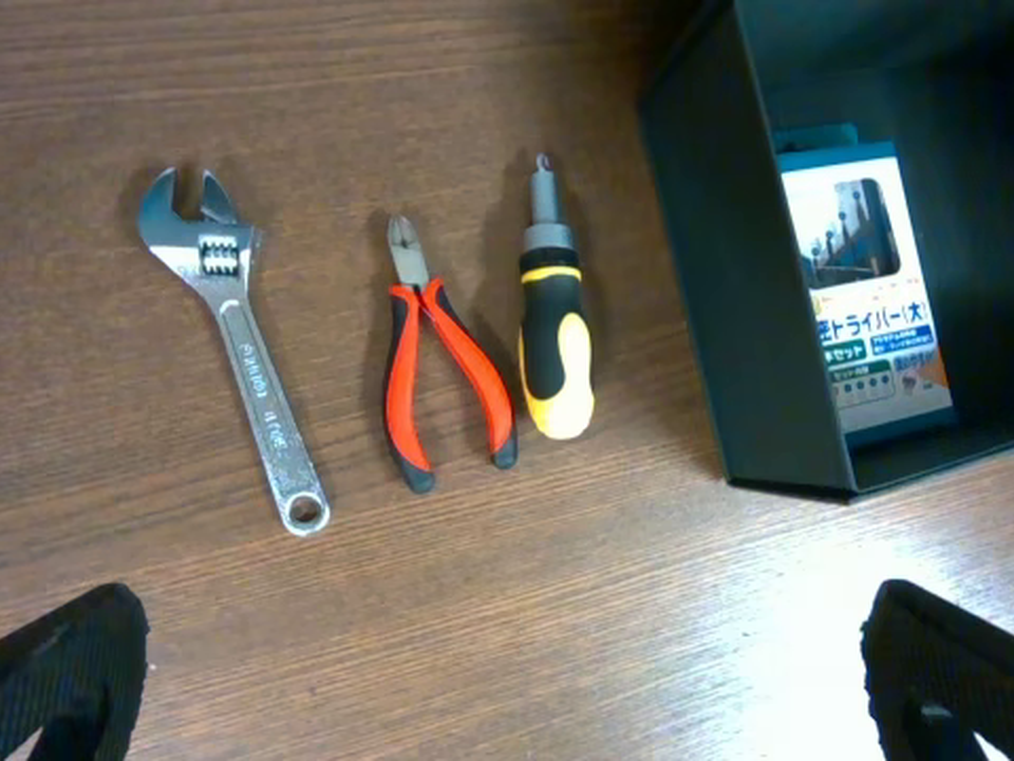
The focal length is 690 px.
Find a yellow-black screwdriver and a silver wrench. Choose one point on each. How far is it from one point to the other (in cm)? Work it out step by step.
Yellow-black screwdriver: pixel (554, 330), depth ≈ 26.8 cm
Silver wrench: pixel (208, 250), depth ≈ 26.0 cm
Difference in the image plane ≈ 13.5 cm
Depth difference = 26.8 − 26.0 = 0.8 cm
Straight-line distance = √(difference in the image plane² + depth difference²) = √(13.5² + 0.8²) = 13.5 cm
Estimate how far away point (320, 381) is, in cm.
27.6
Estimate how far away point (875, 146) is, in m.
0.311
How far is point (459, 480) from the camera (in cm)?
28.5
